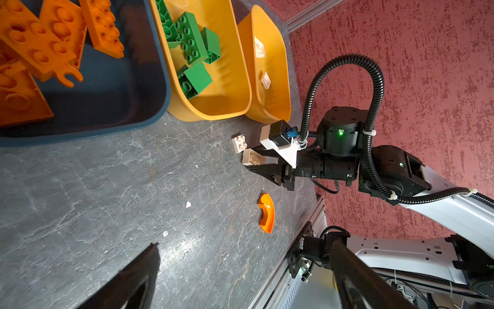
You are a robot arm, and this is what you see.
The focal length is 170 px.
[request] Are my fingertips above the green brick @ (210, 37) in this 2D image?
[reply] No.
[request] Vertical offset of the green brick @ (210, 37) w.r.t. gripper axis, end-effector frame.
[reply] Up by 12.0cm.
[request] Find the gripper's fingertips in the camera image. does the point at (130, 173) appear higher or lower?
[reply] Higher.
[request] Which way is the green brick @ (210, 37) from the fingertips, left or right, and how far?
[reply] Left by 6.1cm.
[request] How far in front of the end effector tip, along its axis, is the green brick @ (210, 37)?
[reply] Approx. 29.5cm.
